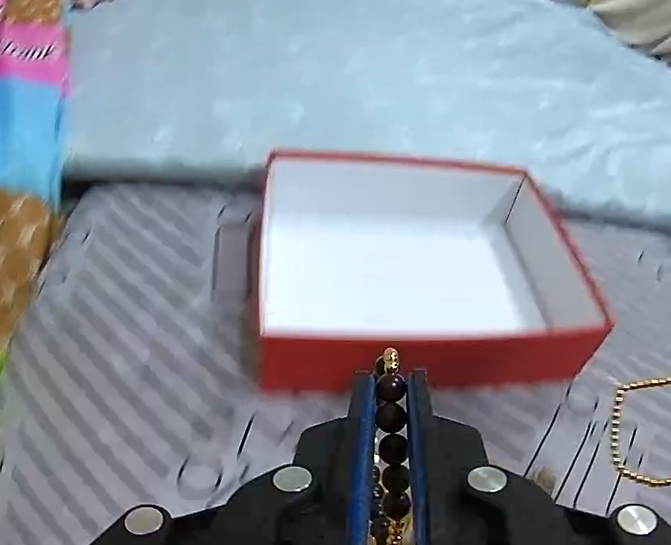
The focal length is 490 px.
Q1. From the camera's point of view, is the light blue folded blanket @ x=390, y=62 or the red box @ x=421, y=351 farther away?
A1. light blue folded blanket

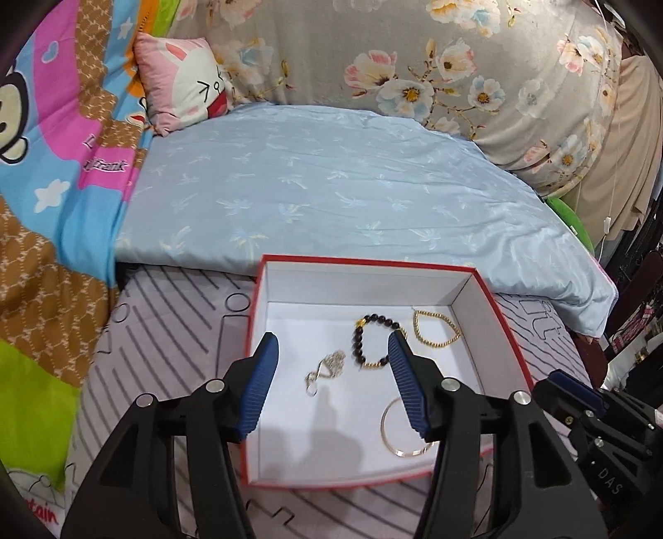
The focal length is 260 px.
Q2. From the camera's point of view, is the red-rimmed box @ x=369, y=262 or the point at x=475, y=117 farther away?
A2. point at x=475, y=117

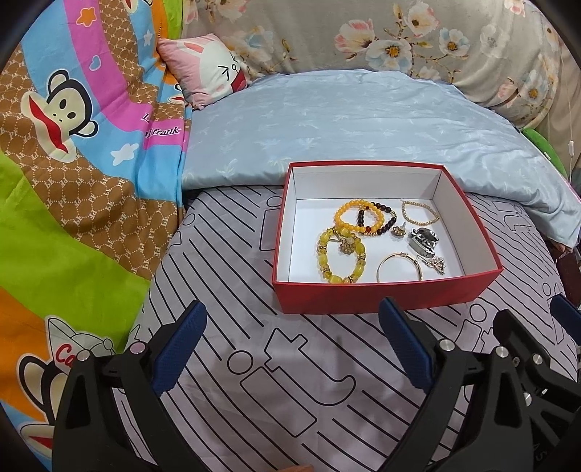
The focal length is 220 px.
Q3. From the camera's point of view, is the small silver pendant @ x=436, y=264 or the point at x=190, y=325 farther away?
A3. small silver pendant @ x=436, y=264

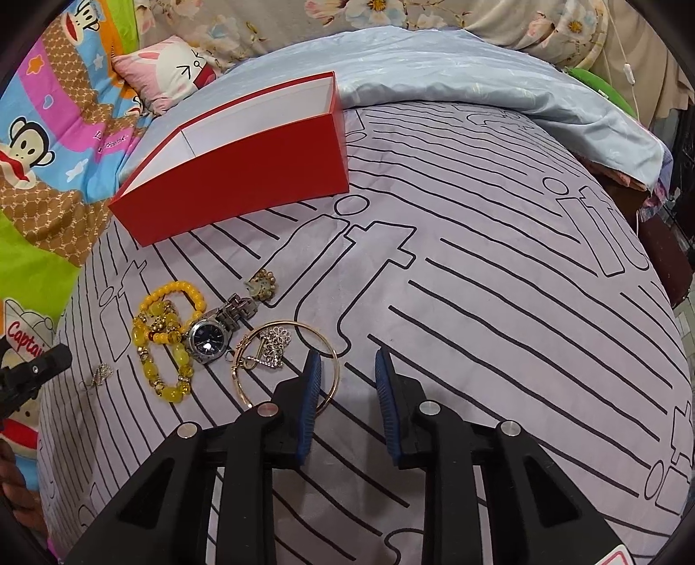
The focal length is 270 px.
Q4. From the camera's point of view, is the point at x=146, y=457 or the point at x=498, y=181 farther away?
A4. point at x=498, y=181

